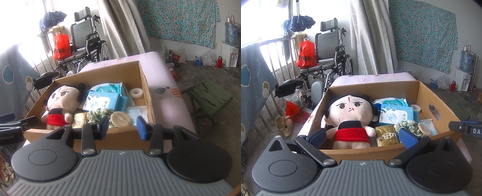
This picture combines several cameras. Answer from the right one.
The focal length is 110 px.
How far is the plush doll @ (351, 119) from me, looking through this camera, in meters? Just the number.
0.35

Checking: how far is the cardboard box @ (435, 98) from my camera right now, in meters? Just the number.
0.33

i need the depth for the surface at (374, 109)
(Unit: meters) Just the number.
0.39

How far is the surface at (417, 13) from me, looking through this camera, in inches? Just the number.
49

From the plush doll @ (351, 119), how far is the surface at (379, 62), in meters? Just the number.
1.02

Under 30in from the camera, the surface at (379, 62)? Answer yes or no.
No.

